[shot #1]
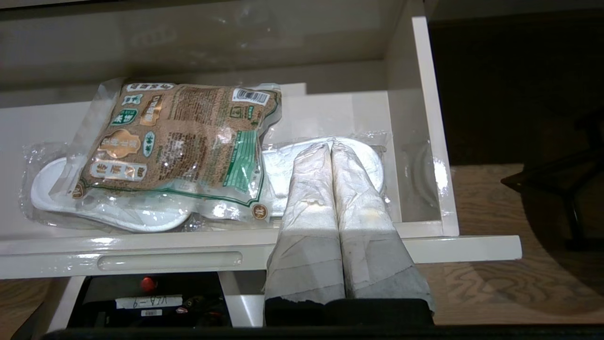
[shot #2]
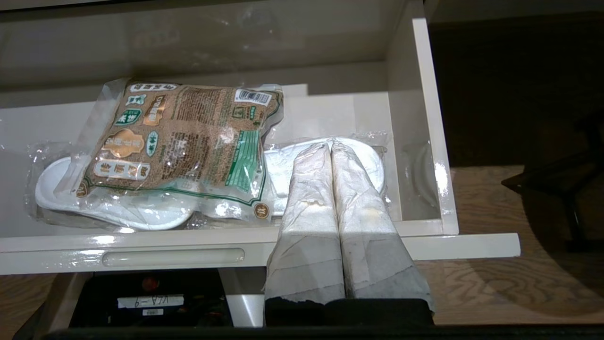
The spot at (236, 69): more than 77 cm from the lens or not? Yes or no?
No.
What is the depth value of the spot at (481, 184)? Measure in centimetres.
87
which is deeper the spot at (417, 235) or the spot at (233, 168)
spot at (233, 168)
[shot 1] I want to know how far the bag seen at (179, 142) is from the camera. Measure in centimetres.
44
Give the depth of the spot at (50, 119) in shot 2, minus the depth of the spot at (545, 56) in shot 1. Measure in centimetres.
-41
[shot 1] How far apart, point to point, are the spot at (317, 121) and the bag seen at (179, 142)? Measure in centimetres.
21
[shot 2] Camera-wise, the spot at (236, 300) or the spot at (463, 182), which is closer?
spot at (236, 300)
